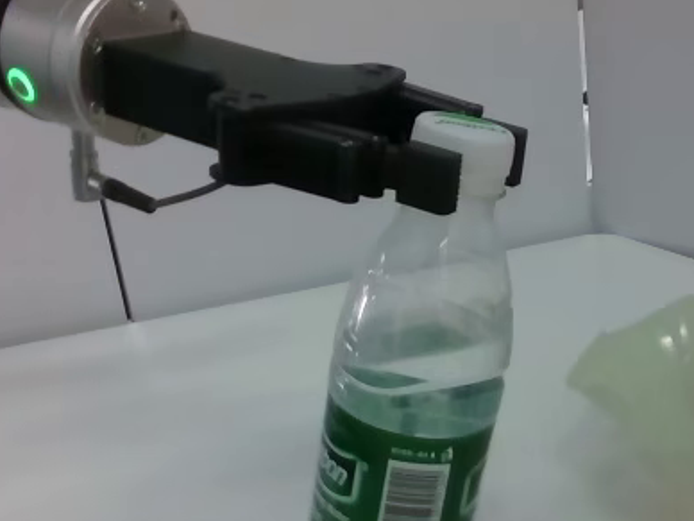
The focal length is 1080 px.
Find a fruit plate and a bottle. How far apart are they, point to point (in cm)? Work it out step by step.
Fruit plate: at (675, 376), depth: about 52.2 cm
Bottle: at (421, 357), depth: about 34.0 cm
Gap across the image: about 11.3 cm
Depth gap = 52.2 - 34.0 = 18.2 cm
Straight-line distance = sqrt(gap across the image^2 + depth gap^2) = sqrt(11.3^2 + 18.2^2) = 21.4 cm
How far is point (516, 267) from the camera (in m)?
0.88
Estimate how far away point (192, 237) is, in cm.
83.2
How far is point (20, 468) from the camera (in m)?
0.58
